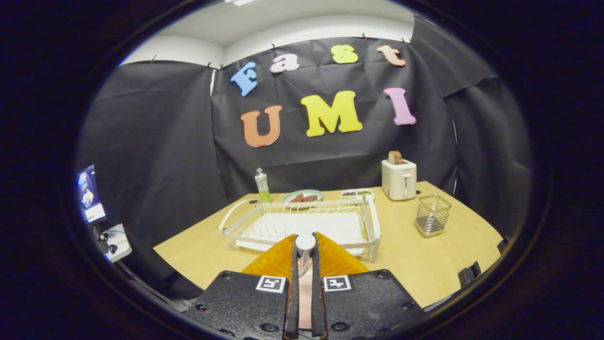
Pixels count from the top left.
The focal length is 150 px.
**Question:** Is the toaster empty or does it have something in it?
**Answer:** The toaster has something brown, like bread, sticking out of the top.

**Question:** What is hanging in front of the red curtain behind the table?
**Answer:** The curtain is black, not red, and colorful letters are hanging on it.

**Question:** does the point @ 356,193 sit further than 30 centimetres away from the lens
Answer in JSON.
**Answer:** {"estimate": true}

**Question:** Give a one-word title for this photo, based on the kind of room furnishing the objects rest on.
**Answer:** Tabletop

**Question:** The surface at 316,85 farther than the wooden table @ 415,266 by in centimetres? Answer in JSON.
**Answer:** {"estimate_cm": 68.3}

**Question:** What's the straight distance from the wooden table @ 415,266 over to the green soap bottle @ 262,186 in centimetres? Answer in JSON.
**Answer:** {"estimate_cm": 71.4}

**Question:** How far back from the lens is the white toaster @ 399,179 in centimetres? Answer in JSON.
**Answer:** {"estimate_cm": 53.3}

